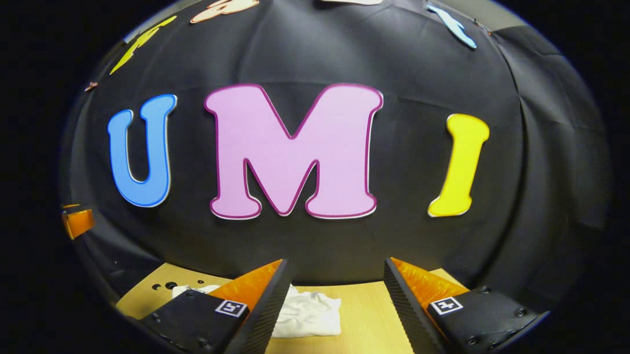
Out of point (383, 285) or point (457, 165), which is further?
point (383, 285)

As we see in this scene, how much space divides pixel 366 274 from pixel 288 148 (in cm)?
44.0

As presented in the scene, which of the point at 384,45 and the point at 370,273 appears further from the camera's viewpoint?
the point at 370,273

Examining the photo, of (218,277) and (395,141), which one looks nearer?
(395,141)

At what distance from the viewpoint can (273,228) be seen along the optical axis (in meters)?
0.374

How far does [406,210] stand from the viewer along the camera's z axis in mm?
382

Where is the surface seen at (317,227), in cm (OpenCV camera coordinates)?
(0.3, 12.0, 37.7)

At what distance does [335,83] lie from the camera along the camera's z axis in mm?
305

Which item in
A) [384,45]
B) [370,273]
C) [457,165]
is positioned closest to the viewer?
[384,45]

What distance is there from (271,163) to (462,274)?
83.7 centimetres

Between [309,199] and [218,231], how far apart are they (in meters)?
0.242

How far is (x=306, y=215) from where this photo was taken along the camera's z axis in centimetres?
36.5

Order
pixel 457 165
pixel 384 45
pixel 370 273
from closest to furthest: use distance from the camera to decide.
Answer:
pixel 384 45 < pixel 457 165 < pixel 370 273

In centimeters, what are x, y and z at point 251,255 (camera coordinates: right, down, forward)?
(-16.3, 21.8, 41.0)

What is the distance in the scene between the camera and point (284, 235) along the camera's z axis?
38.3 centimetres

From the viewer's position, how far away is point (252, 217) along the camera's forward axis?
0.362 metres

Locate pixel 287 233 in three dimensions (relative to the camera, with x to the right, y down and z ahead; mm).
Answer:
(-60, 135, 380)

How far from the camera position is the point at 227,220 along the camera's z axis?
36.6 centimetres

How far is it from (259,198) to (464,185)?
50.3cm

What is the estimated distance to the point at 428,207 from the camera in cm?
38.4

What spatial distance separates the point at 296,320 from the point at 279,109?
21.45 inches

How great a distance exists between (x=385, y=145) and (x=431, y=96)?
181 millimetres

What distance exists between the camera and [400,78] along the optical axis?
30.8 centimetres
